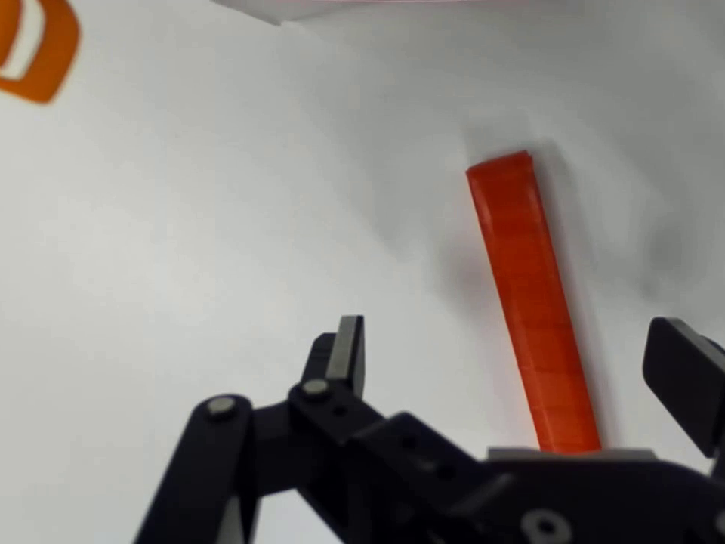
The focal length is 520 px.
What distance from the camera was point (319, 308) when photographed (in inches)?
7.83

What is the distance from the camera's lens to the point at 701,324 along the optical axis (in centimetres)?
16.5

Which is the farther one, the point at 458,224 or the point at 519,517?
the point at 458,224

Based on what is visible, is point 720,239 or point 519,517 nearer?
point 519,517

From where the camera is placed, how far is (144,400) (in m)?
0.226

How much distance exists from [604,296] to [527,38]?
8.9 cm

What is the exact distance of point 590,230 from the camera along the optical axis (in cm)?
16.9

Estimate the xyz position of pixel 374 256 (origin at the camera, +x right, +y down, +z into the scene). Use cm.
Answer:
(0.5, -0.6, 18.9)

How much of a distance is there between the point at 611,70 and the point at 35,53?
15.2 cm

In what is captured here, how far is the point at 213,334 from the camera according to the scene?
212 millimetres

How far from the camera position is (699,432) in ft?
0.410

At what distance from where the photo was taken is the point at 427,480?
8.1 cm

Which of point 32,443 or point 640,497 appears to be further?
point 32,443

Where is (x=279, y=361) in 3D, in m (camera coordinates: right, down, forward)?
(-0.033, 0.035, 0.207)

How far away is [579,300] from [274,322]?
0.114 metres

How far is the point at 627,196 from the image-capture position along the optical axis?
6.45 inches

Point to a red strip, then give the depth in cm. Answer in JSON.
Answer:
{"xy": [536, 302], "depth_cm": 16.6}
